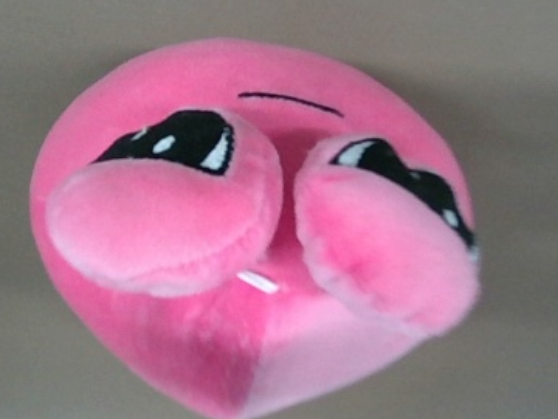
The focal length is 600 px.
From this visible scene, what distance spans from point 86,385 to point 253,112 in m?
0.267

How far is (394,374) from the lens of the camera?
36.8 centimetres

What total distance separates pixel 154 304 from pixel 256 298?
3.8 cm

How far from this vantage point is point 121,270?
138mm

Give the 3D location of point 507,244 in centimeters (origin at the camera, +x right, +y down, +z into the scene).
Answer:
(12.7, 2.0, 33.2)

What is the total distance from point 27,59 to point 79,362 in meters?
0.185

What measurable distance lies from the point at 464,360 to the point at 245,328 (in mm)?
220

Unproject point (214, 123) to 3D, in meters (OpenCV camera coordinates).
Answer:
(-0.017, -0.023, 0.162)

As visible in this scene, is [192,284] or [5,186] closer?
[192,284]

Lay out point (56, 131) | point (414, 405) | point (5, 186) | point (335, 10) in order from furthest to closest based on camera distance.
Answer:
point (414, 405) → point (5, 186) → point (335, 10) → point (56, 131)

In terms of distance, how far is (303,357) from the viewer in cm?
19.7

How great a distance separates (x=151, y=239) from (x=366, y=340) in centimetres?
9.3

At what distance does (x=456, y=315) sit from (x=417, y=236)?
0.023 meters

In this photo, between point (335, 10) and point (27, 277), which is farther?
point (27, 277)

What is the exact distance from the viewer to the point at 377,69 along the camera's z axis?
0.299 m

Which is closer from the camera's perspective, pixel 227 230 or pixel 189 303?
pixel 227 230

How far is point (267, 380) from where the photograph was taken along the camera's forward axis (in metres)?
0.201

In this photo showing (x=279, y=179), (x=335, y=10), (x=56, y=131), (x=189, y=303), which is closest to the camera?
(x=279, y=179)

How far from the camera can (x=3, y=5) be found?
293 millimetres

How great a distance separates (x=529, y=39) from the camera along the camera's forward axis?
0.291 m

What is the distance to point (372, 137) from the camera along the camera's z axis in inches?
6.59

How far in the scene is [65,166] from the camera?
0.714 ft

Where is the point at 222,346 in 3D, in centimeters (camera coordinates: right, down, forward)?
(-1.9, 4.5, 19.5)
